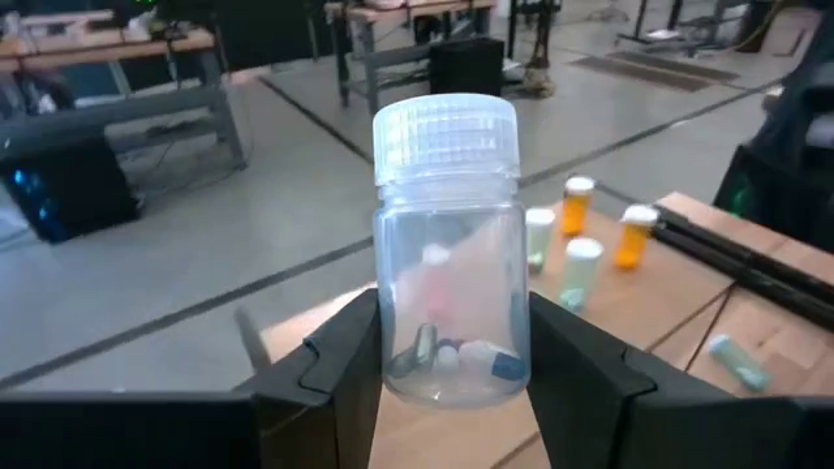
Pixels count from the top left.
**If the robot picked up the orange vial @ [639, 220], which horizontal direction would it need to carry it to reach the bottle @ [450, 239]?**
left

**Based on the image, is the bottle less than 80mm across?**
yep

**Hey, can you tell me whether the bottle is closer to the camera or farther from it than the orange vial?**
closer

